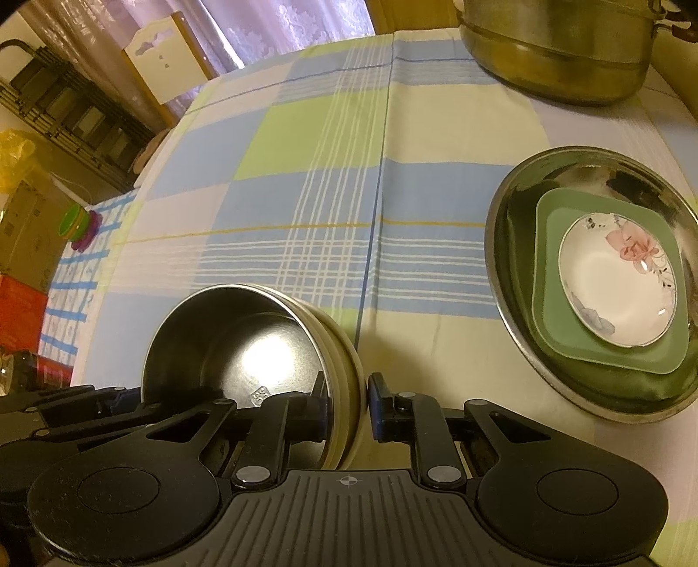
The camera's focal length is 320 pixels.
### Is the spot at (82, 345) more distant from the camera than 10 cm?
Yes.

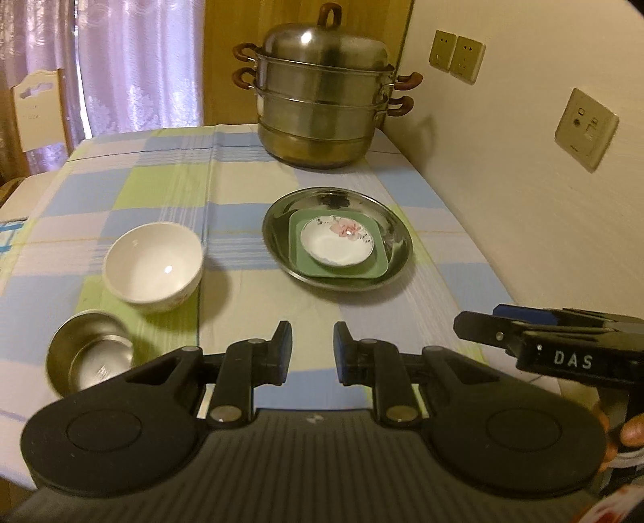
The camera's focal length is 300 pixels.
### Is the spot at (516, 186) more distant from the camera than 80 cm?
No.

